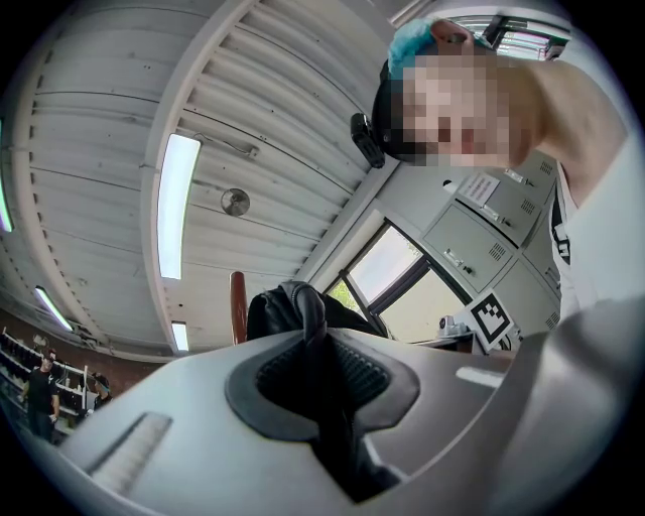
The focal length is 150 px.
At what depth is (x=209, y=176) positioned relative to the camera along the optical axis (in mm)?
1045

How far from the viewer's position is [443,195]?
1.082m

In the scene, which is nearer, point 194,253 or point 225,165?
point 225,165

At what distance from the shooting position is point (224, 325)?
2.571m

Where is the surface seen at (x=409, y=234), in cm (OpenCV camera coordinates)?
(83.8, -19.6, 129.4)

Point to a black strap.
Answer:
[314,314]

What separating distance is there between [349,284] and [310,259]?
0.642m

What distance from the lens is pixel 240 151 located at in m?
1.018

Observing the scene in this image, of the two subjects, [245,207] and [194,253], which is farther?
[194,253]

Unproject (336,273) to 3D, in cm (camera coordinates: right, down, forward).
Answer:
(24.0, 27.1, 222.6)

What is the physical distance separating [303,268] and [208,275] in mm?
1314

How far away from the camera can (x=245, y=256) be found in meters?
1.740

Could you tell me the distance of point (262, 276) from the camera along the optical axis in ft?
6.897

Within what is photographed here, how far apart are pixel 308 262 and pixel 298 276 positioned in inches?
11.71

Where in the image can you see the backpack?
(286,308)

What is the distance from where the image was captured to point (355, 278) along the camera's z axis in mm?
2102

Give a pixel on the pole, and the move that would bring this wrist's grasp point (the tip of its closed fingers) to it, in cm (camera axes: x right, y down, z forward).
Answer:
(237, 308), offset (-15.9, 4.5, 14.0)

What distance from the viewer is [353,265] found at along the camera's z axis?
2.148m

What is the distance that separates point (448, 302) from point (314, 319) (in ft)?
5.438

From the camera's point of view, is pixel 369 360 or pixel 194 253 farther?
pixel 194 253
